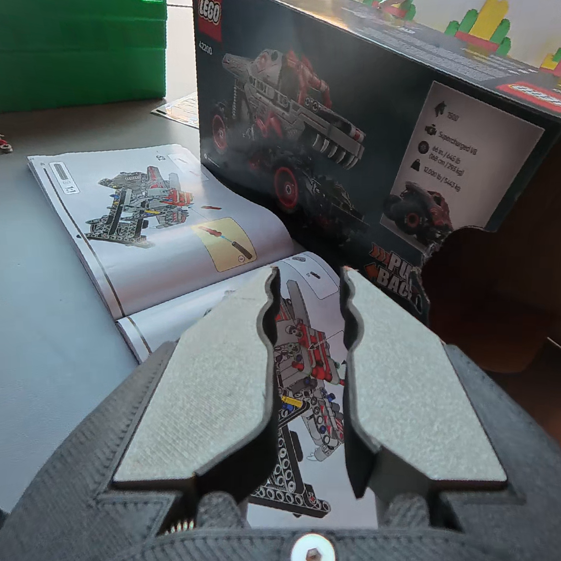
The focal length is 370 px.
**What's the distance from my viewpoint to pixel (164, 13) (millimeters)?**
402 mm.

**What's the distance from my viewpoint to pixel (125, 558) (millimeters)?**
49 mm.

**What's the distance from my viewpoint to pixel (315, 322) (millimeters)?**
221 mm.

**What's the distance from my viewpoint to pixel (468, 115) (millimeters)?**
161 mm.

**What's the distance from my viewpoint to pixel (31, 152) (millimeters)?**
341 mm.

